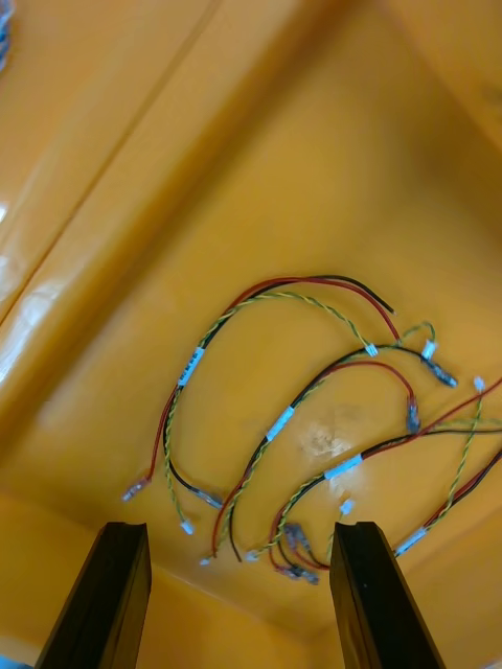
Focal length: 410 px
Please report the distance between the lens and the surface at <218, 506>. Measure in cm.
24.1

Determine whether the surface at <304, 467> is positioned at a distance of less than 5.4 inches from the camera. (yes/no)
No

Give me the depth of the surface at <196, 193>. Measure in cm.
17.6

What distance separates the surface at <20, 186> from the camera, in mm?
172

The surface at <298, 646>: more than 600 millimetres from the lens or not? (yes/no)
No

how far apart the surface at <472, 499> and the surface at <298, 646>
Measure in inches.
6.8

